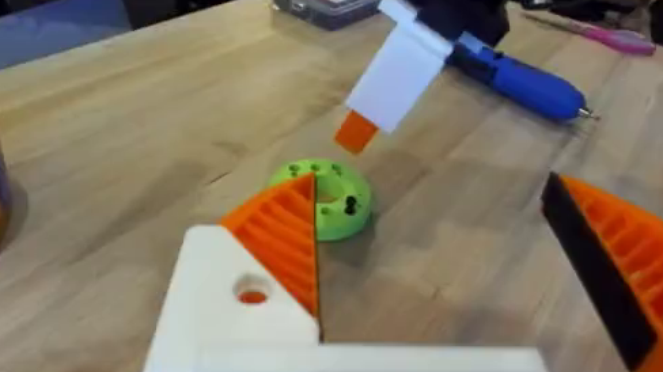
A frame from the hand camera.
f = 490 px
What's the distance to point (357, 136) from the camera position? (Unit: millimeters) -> 340 mm
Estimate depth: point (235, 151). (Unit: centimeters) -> 48.0 cm
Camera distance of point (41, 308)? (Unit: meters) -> 0.322 m
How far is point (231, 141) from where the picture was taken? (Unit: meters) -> 0.492 m
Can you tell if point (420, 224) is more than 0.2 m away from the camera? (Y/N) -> Y
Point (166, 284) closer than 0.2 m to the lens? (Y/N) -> N
